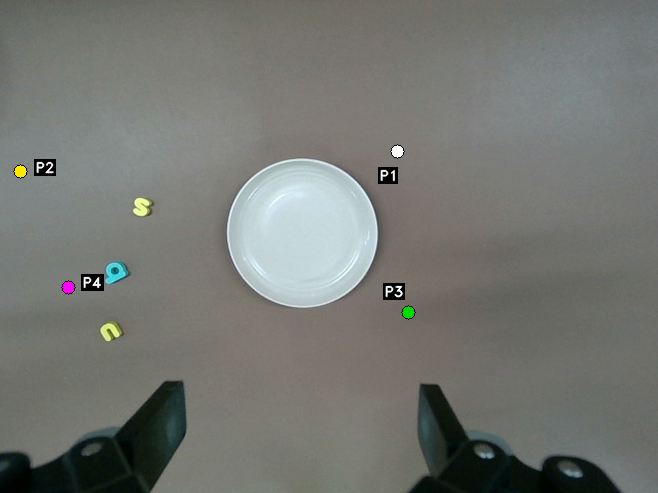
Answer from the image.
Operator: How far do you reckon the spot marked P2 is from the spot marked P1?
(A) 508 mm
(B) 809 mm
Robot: (A)
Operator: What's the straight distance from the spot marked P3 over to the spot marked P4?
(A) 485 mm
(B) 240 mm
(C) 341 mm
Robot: (A)
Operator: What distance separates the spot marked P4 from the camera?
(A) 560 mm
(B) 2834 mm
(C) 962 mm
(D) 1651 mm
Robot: (A)
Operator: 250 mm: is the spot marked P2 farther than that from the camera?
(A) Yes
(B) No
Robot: (A)
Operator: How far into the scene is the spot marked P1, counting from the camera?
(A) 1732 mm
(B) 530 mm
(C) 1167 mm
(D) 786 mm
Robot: (B)
